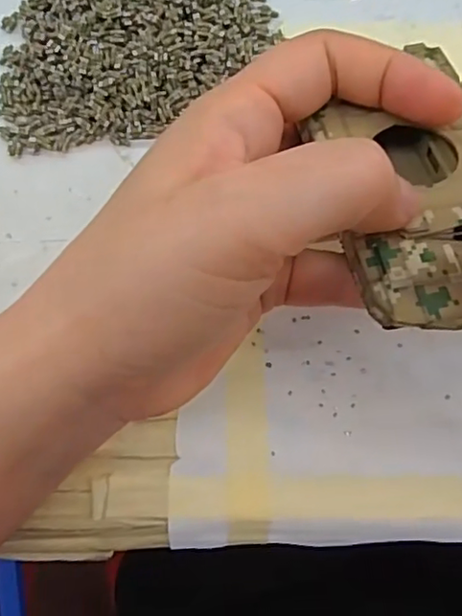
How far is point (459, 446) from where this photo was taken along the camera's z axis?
226 mm

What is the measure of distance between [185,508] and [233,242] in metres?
0.13

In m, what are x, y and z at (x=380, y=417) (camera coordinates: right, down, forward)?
(0.054, 0.040, 0.226)

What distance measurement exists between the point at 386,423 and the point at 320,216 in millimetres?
124

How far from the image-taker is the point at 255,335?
0.750ft

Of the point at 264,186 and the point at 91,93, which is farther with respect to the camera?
the point at 91,93

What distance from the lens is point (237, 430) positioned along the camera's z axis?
223 millimetres

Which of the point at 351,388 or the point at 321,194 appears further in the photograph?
the point at 351,388

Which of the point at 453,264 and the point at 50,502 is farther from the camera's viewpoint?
the point at 50,502

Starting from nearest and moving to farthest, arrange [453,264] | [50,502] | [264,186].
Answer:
1. [264,186]
2. [453,264]
3. [50,502]

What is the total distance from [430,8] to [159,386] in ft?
0.65

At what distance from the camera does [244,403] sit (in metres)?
0.22

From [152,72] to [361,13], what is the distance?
9.2 centimetres

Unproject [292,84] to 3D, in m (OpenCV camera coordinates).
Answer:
(0.017, -0.062, 0.163)

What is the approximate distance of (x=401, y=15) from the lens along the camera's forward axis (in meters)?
0.25

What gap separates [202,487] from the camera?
0.719 ft

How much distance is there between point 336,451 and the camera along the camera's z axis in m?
0.22

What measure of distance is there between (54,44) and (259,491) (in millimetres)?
190

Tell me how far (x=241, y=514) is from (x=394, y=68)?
0.513 feet

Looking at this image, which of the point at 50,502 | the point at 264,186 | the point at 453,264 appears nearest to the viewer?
the point at 264,186

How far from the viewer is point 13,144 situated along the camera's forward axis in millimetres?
233

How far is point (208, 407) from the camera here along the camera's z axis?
0.22m

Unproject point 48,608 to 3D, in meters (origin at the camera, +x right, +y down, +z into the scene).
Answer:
(-0.178, 0.290, 0.588)
